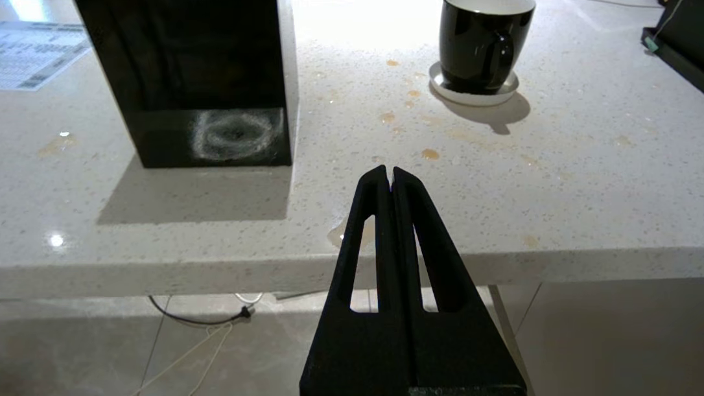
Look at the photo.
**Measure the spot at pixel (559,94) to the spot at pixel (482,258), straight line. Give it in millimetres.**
295 mm.

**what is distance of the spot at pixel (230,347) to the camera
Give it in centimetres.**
120.4 cm.

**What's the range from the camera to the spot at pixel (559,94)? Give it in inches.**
19.9 in.

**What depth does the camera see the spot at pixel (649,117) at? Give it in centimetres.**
46.7 cm.

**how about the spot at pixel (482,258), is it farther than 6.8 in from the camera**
Yes.

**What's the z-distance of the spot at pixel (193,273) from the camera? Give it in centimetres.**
30.9 cm.

